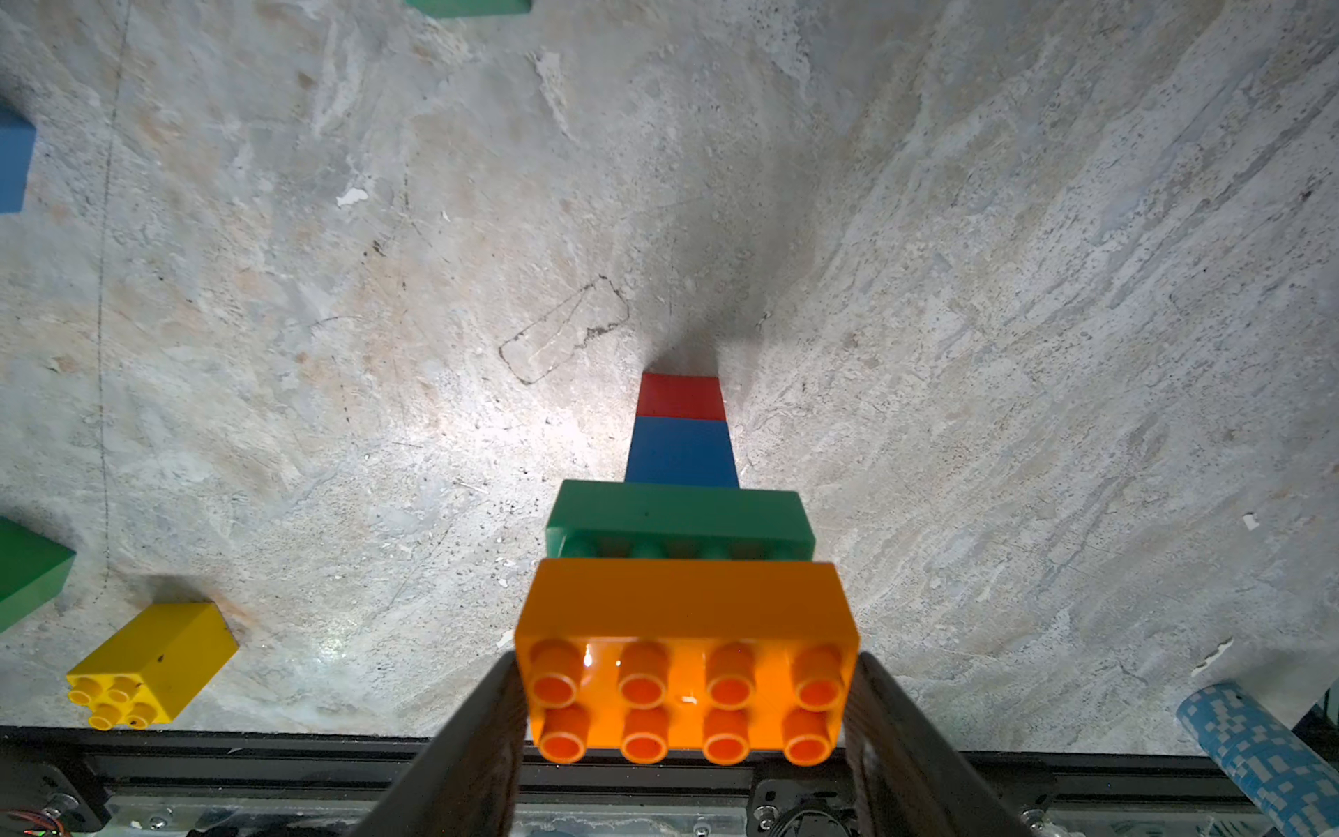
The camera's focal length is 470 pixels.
1. What is the maximum extent of the glossy orange oblong brick at column 736, row 626? Tell me briefly.
6.1 cm end to end.
2. Estimate depth: the blue brick at column 681, row 451. Tell me briefly.
Maybe 14.8 cm.
3. The blue brick at column 681, row 451 to the glossy orange oblong brick at column 736, row 626, how far? Tell me briefly.
Roughly 6.7 cm.
4. How much distance separates the camera from the green oblong brick at column 625, row 518? Tell me briefly.
Looks like 11.2 cm.
